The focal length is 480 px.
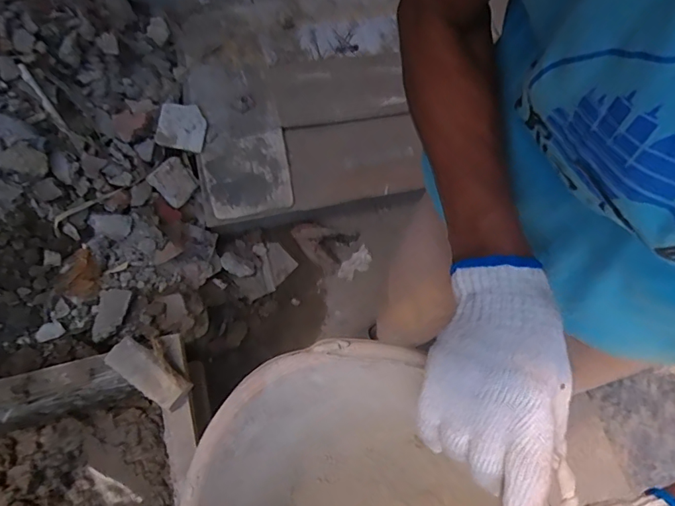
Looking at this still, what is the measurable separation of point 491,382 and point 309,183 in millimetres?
874

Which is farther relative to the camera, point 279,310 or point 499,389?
point 279,310

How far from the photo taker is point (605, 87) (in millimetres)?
229

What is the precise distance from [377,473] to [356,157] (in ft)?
2.706

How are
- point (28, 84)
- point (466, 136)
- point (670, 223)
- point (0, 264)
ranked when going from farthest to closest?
point (28, 84) → point (0, 264) → point (466, 136) → point (670, 223)

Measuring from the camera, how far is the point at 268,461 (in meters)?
0.443

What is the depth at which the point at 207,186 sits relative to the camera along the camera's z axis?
1111 mm

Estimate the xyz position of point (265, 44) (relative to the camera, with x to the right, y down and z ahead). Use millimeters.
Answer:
(-205, -593, 1346)

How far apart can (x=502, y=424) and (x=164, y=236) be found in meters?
0.860

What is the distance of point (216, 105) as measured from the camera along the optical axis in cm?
119.9

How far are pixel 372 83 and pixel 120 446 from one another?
1.038 m

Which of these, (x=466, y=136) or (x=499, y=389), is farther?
(x=466, y=136)

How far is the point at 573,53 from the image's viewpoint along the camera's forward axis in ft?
0.762

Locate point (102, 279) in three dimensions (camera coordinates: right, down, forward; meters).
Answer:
(-0.477, 0.054, 0.940)

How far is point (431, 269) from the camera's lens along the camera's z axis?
22.90 inches

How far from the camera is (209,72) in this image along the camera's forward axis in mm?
1254

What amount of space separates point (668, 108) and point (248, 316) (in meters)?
1.013

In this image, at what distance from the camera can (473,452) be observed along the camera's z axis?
0.325 meters

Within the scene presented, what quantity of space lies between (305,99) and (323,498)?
1.004 meters

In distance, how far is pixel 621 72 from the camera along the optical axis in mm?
217

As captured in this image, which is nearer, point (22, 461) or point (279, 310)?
point (22, 461)

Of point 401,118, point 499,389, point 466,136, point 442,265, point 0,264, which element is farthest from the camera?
point 401,118

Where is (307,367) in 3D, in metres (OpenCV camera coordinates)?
(-0.026, 0.098, 0.407)
